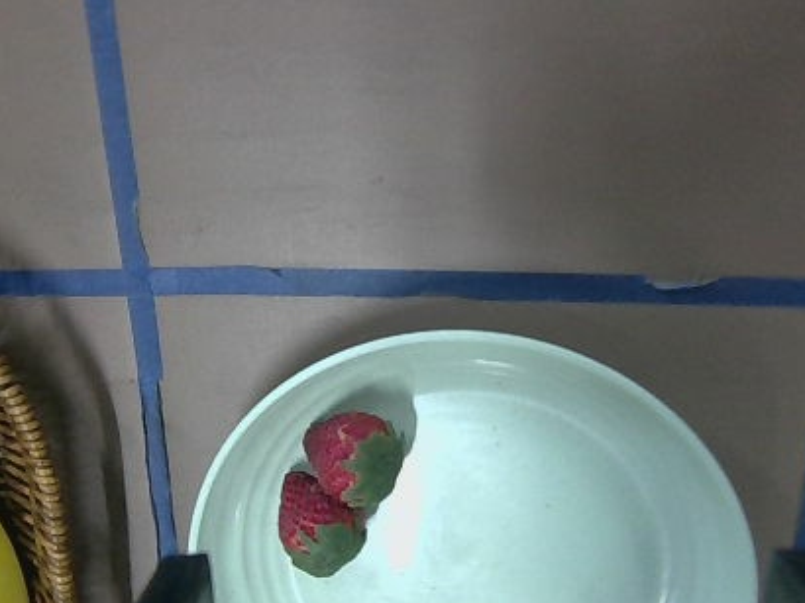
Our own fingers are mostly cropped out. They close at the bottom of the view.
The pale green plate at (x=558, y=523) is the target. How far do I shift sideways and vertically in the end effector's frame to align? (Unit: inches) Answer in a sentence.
To line the gripper up with the pale green plate at (x=558, y=523) in its own frame, it should move 1.4 inches to the right and 2.2 inches down.
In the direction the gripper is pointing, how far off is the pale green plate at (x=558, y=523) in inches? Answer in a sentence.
The forward distance from the fingertips along the tool axis to the pale green plate at (x=558, y=523) is 6.4 inches.
